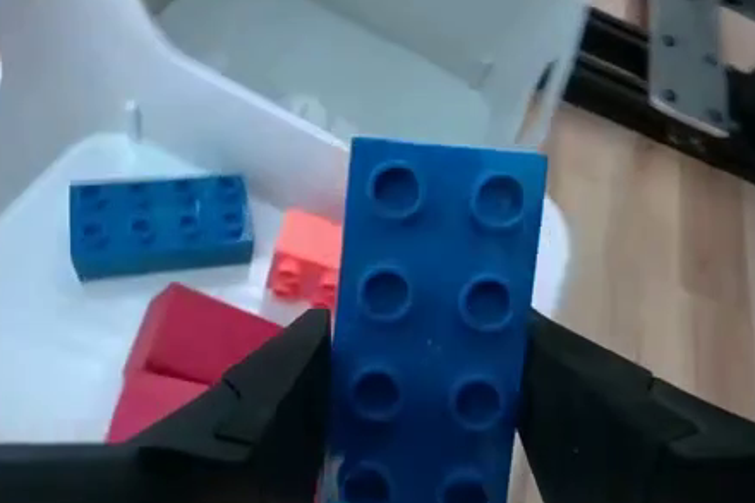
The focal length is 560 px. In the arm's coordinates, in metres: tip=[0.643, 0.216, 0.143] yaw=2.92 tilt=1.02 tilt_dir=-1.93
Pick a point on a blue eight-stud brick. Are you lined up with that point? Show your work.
Blue eight-stud brick: pixel (436, 320)
Spot straight below the gripper: (414, 335)
Gap right in the picture ≈ -0.002 m
Gap up in the picture ≈ -0.007 m, ignoring height (the point only appears above the landing spot because of the viewpoint)
Picture right, in the arm's axes = (cos(yaw), sin(yaw)) = (cos(2.92), sin(2.92)) = (-0.976, 0.220)
Picture up, in the arm's axes = (-sin(yaw), cos(yaw)) = (-0.220, -0.976)
Move = gap right × picture right + gap up × picture up = -0.002 × (-0.976, 0.220) + (-0.007) × (-0.220, -0.976) = (0.003, 0.006) m
New position = tip + move = (0.643, 0.216) + (0.003, 0.006) = (0.646, 0.222) m
Distance to move = √(0.003² + 0.006²) = 0.007 m
Lined up (within 0.02 m)? 0.007 < 0.02, so yes
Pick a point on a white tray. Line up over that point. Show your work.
White tray: pixel (18, 28)
Spot straight below the gripper: (414, 335)
Gap right in the picture ≈ -0.118 m
Gap up in the picture ≈ 0.110 m
Picture right, in the arm's axes = (cos(yaw), sin(yaw)) = (cos(2.92), sin(2.92)) = (-0.976, 0.220)
Picture up, in the arm's axes = (-sin(yaw), cos(yaw)) = (-0.220, -0.976)
Move = gap right × picture right + gap up × picture up = -0.118 × (-0.976, 0.220) + 0.110 × (-0.220, -0.976) = (0.091, -0.133) m
New position = tip + move = (0.643, 0.216) + (0.091, -0.133) = (0.734, 0.083) m
Distance to move = √(0.091² + (-0.133)²) = 0.161 m
Lined up already (within 0.02 m)? 0.161 ≥ 0.02, so no
